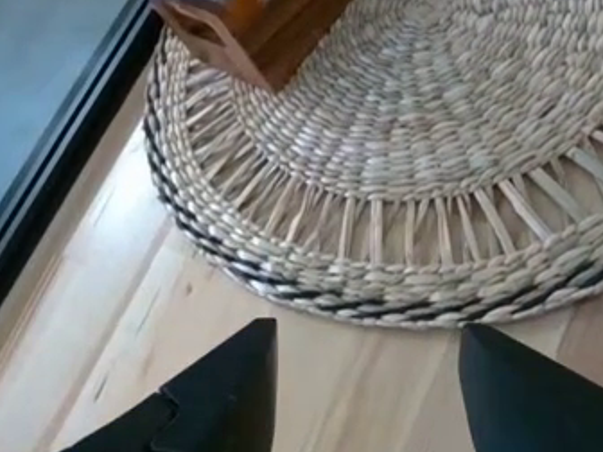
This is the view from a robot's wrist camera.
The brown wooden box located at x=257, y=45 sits 25.2 centimeters from the gripper's fingertips.
